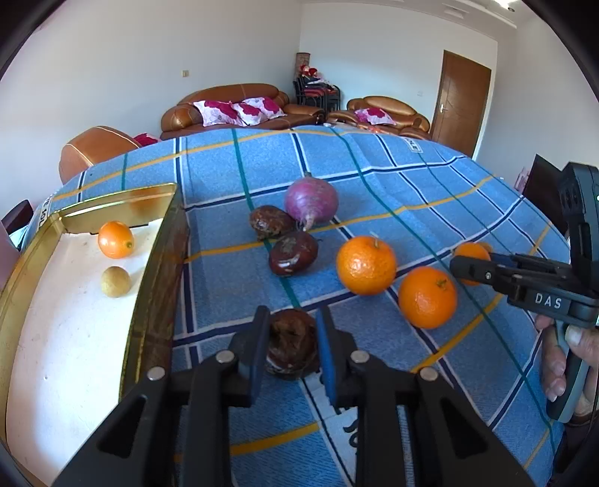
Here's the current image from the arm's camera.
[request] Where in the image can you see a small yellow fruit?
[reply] (115, 281)
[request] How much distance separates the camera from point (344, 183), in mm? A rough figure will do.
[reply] 282 mm
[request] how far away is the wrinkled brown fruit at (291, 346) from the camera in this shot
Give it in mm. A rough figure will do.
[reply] 107 mm
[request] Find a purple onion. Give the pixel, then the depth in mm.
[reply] (310, 200), 199 mm
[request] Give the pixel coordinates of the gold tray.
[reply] (159, 240)
